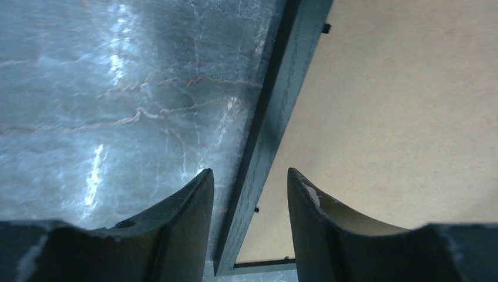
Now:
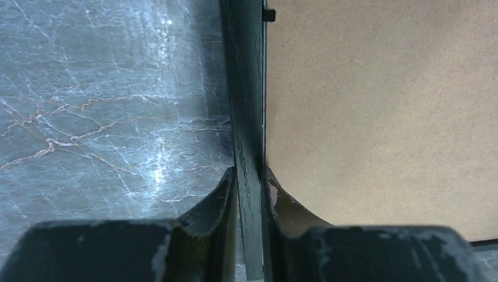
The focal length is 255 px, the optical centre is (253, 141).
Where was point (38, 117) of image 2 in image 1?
[143, 84]
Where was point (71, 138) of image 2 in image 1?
[161, 110]
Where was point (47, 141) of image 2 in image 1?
[137, 110]
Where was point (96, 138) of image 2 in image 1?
[184, 114]
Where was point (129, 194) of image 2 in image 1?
[183, 175]
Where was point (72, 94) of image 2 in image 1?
[187, 69]
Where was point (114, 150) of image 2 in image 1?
[193, 128]
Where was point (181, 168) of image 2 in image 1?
[242, 154]
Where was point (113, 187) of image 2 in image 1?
[172, 165]
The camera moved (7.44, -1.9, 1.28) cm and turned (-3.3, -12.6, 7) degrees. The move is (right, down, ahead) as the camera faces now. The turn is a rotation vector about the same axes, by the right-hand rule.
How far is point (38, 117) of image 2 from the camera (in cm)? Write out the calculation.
In image 1: (143, 84)
Lens distortion: small
Corrected for the turn = (143, 84) rotated by (3.3, 12.6, -7) degrees = (197, 83)
Shift in x = 197 - 38 = 159 px
Pixels from centre = 197 - 253 = -56 px
Depth = (focal length * move right - pixels from centre * move ahead) / shift = (255 * 7.44 - (-56) * 1.28) / 159 = (1897.2 - (-71.68)) / 159 = 1968.88 / 159 = 12.4 cm
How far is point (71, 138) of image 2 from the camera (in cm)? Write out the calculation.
In image 1: (161, 110)
Lens distortion: small
Corrected for the turn = (161, 110) rotated by (3.3, 12.6, -7) degrees = (216, 105)
Shift in x = 216 - 71 = 145 px
Pixels from centre = 216 - 253 = -37 px
Depth = (focal length * move right - pixels from centre * move ahead) / shift = (255 * 7.44 - (-37) * 1.28) / 145 = (1897.2 - (-47.36)) / 145 = 1944.56 / 145 = 13.4 cm
